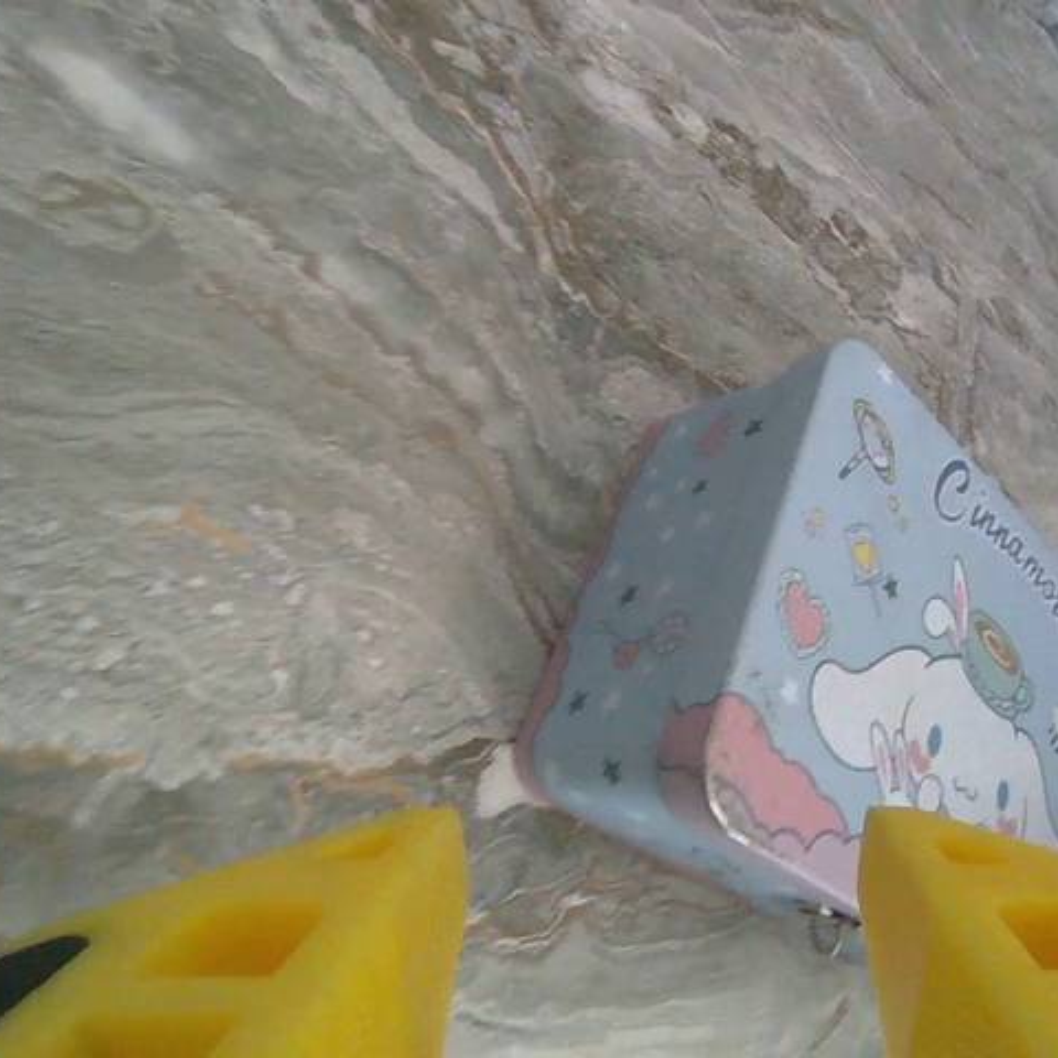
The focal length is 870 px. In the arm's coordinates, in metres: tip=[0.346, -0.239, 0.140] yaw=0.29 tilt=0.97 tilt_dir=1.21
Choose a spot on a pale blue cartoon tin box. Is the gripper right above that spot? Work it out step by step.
Pale blue cartoon tin box: at (823, 629)
Going straight down, the gripper lands at: (279, 811)
Error right in the picture ~ 0.090 m
Error up in the picture ~ 0.039 m
Picture right, in the arm's axes = (cos(yaw), sin(yaw)) = (cos(0.29), sin(0.29)) = (0.958, 0.286)
Picture up, in the arm's axes = (-sin(yaw), cos(yaw)) = (-0.286, 0.958)
Move = error right * picture right + error up * picture up = 0.090 * (0.958, 0.286) + 0.039 * (-0.286, 0.958) = (0.075, 0.063) m
Goal = tip + move = (0.346, -0.239) + (0.075, 0.063) = (0.421, -0.176) m
Length of the move = sqrt(0.075**2 + 0.063**2) = 0.098 m
Lined up (within 0.02 m)? 0.098 >= 0.02, so no
